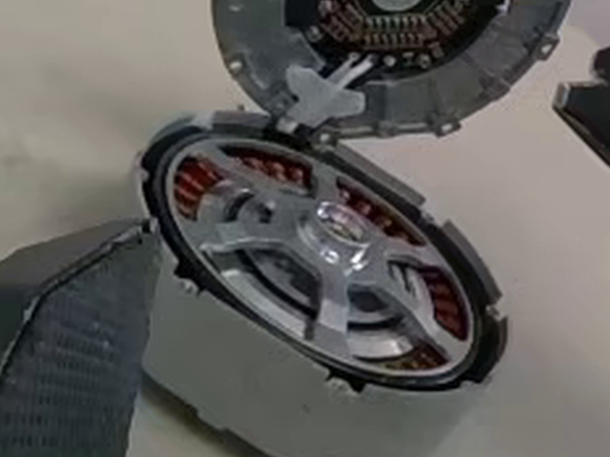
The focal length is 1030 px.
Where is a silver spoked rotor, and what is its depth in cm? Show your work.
Location: (308, 250)
Opposite edges: (167, 165), (472, 345)
Span in the image = sqrt((472 - 167)^2 + (345 - 165)^2) = 354 px
Physical span: about 8.0 cm
Distance from the camera = focal length * physical span / span in the image = 1030 * 8.0 / 354 = 23.3 cm
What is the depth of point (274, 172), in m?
0.246
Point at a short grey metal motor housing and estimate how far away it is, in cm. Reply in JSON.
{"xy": [251, 382], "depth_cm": 20.5}
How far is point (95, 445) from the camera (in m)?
0.087
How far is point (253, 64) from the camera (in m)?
0.230
